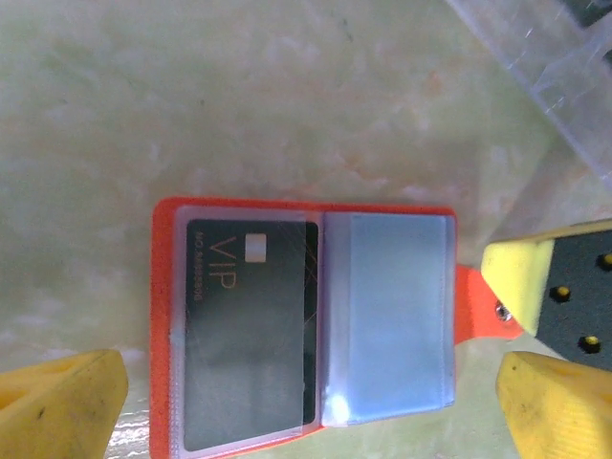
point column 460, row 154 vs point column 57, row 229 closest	point column 57, row 229
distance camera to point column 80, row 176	14.3 cm
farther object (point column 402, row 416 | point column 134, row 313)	point column 402, row 416
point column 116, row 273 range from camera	14.7 cm
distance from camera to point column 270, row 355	15.2 cm
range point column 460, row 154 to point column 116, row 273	17.6 cm
